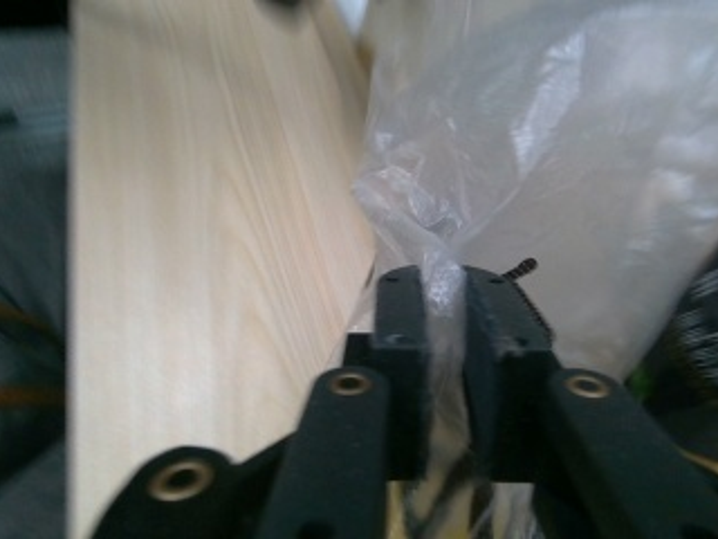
> Which is nearest the camera out of the spot at x=90, y=171 and the spot at x=499, y=371?
The spot at x=499, y=371.
> what depth is the spot at x=277, y=232 at
23 centimetres.
> Is the gap between the camera and the spot at x=200, y=239 smaller than 40 centimetres?
Yep.
> Could you estimate how far the spot at x=198, y=259 is from the camera?
22 centimetres.
> Relative to the camera, is the spot at x=41, y=97 nearer than the spot at x=588, y=192?
Nope.
> Estimate the true distance between the spot at x=90, y=171 and the spot at x=499, y=371.
24 centimetres.
